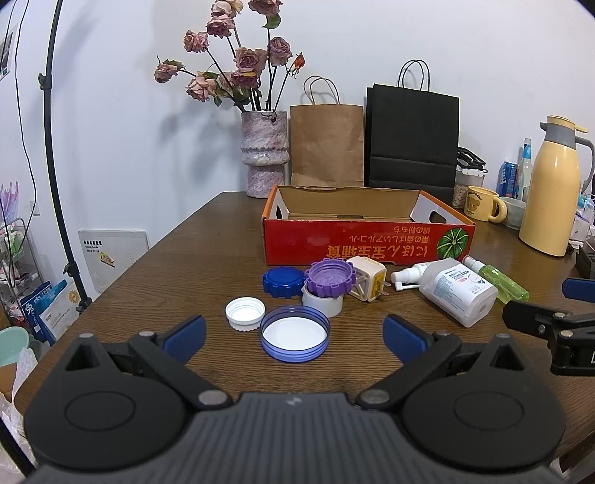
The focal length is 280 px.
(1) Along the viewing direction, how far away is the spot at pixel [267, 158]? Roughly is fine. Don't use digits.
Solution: Seven hundred fourteen millimetres
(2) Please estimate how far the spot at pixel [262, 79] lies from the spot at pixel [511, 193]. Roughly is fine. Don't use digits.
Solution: Nine hundred thirteen millimetres
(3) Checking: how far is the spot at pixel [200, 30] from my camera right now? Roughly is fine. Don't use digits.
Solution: Six hundred sixty-four millimetres
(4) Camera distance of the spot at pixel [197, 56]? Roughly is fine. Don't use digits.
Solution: Seven hundred seven millimetres
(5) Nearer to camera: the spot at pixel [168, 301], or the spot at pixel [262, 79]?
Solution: The spot at pixel [168, 301]
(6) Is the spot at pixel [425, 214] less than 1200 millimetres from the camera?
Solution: Yep
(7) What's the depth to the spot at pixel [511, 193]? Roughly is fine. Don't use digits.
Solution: Seven hundred thirty-eight millimetres
